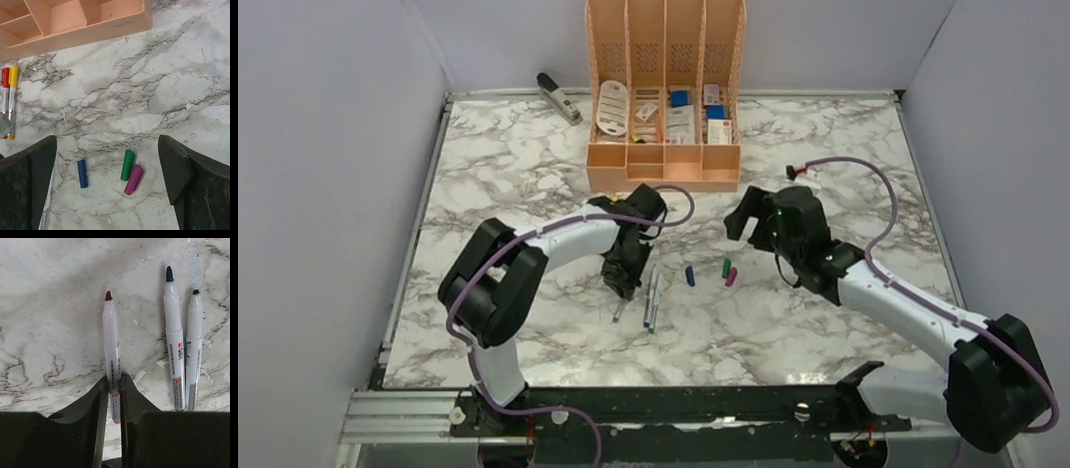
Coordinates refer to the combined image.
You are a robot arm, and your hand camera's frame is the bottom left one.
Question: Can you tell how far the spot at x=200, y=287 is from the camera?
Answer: 9.9 centimeters.

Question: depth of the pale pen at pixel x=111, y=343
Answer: 11.7 centimeters.

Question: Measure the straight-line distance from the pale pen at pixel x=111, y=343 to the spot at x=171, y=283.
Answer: 4.9 centimeters.

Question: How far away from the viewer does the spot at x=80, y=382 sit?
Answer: 15.0 centimeters.

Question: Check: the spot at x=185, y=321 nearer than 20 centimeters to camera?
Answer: Yes.

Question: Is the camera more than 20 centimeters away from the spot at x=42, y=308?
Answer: No.

